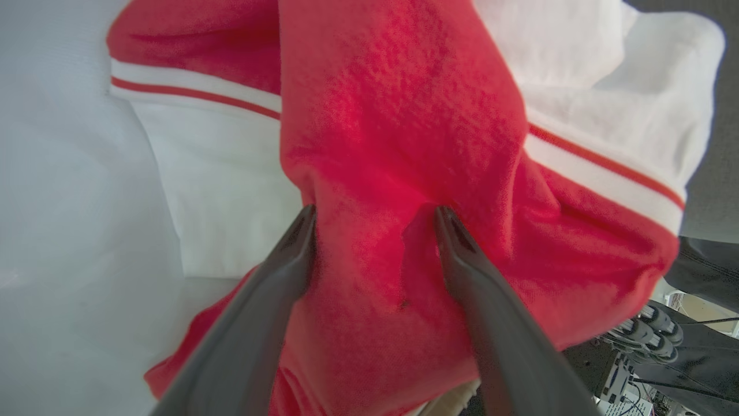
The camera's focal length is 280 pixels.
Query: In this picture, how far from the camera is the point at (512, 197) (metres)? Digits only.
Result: 0.098
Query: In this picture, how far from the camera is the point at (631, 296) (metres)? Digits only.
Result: 0.092
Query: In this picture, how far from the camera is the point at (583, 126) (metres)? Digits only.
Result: 0.098
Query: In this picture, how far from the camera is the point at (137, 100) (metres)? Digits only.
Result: 0.125
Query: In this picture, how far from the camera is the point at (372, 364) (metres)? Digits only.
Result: 0.089
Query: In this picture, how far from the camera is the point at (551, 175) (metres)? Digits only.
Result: 0.099
